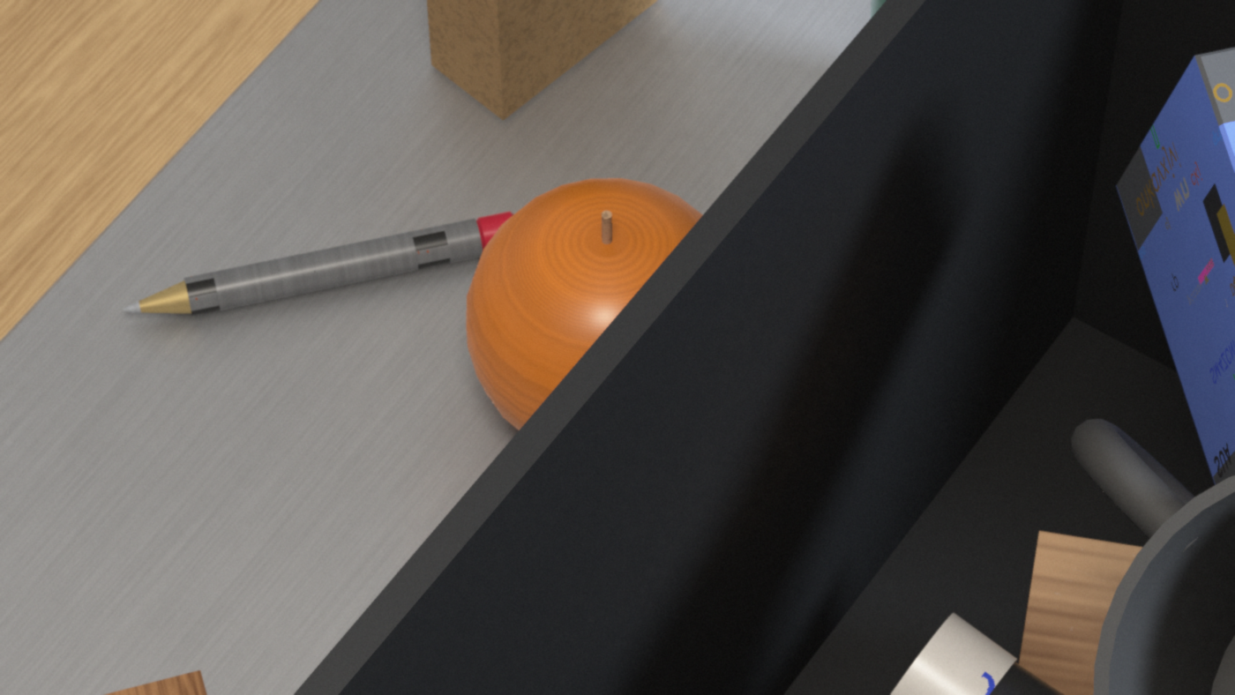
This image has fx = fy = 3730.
does the pen at (x=325, y=268) sit closer to the lens than the point at (x=1, y=242) does
yes
Is the point at (x=1185, y=344) out past 150 centimeters from the camera?
no
Could you check if the point at (x=67, y=273) is closer to the camera than 210 centimeters?
yes
So how far is the point at (x=1047, y=672) from the pen at (x=325, y=268)? Use cm.
Looks like 23.8 centimeters.
For the log: distance between the point at (x=1185, y=344) and the point at (x=1, y=242)? Use cm.
Roughly 114.2 centimeters.
